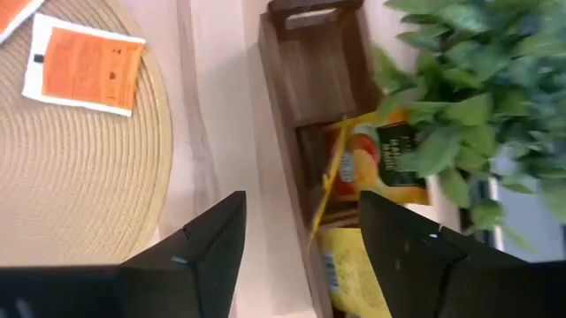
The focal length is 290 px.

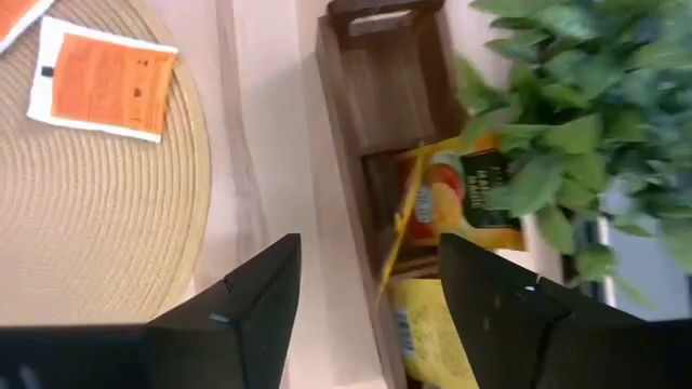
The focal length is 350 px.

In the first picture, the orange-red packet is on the left.
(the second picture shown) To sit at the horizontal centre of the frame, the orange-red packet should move right.
